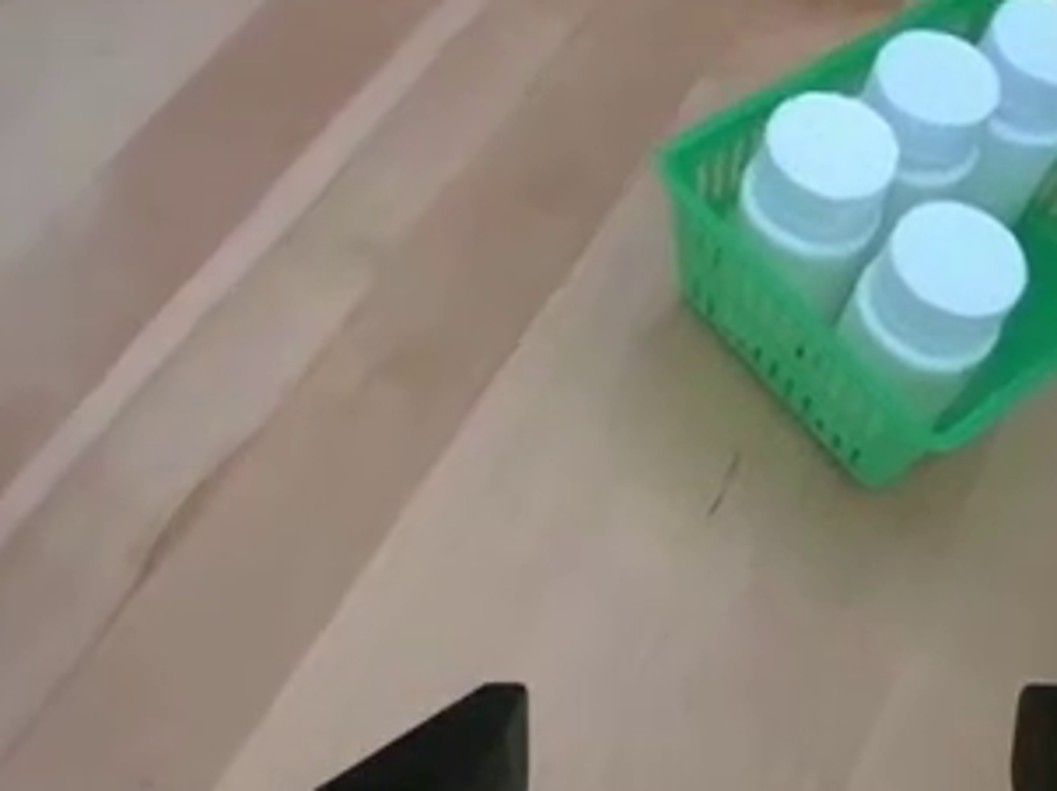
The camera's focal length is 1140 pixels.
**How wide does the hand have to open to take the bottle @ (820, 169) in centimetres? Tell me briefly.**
It's about 3.7 cm across.

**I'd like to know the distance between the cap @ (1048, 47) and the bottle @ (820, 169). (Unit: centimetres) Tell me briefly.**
They're about 8.9 cm apart.

